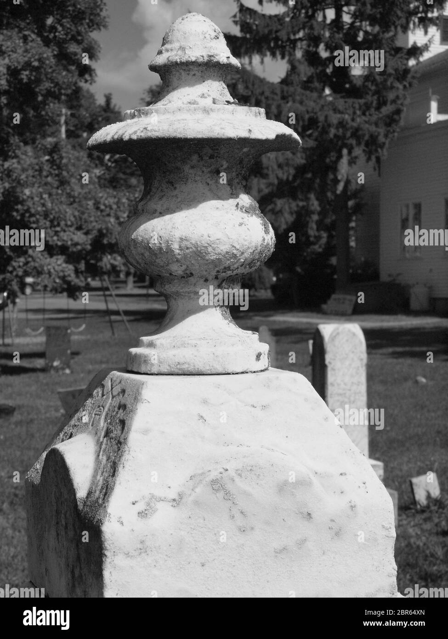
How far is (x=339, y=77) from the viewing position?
2458 cm

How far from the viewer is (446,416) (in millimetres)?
9289

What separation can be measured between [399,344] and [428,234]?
962cm

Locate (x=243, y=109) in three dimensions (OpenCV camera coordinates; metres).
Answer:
(0.05, -0.56, 2.06)

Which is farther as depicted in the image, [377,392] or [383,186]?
[383,186]

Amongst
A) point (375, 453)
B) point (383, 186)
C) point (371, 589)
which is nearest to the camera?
point (371, 589)

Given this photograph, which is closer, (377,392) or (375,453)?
(375,453)

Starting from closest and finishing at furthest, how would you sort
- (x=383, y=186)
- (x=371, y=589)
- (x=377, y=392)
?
1. (x=371, y=589)
2. (x=377, y=392)
3. (x=383, y=186)

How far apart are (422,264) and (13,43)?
15.9 metres

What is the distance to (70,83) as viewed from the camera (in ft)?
46.3

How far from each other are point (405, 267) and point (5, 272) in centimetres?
1673

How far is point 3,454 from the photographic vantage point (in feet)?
25.7

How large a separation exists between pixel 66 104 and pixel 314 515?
59.3 feet

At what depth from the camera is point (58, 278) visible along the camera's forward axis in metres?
12.6

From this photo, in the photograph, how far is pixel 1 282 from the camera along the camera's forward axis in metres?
12.0

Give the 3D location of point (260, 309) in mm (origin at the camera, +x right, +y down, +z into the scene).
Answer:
(1305, -372, 27562)

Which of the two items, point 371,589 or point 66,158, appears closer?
point 371,589

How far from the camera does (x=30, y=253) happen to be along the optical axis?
40.1ft

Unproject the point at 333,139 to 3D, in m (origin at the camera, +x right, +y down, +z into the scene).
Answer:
(3.29, -5.38, 22.97)

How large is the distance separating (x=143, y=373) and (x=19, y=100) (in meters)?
12.9

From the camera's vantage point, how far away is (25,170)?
12.0 m

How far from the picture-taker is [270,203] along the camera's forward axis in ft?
76.8
